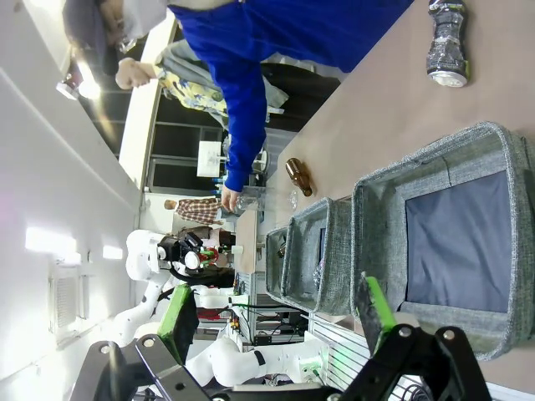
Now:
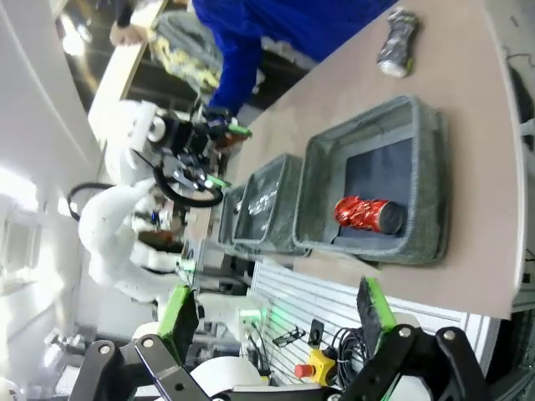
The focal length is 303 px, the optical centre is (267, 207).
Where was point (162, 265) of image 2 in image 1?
[215, 304]
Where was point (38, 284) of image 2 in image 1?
[93, 333]
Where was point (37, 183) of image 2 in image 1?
[77, 236]
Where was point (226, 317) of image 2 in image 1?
[286, 366]
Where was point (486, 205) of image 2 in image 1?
out of view
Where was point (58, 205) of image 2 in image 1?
[103, 252]
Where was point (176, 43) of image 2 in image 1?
[186, 76]
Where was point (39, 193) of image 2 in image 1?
[81, 245]
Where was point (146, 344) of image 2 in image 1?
on the gripper
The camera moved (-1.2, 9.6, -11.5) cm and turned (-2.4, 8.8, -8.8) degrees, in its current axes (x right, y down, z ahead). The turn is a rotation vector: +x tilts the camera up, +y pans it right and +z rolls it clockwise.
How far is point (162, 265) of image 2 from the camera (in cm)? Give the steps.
In image 1: (215, 304)
Lens distortion: too large to triangulate
Estimated depth ≈ 268.9 cm
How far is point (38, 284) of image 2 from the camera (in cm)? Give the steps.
In image 1: (93, 333)
Lens distortion: too large to triangulate
Estimated depth ≈ 287.0 cm
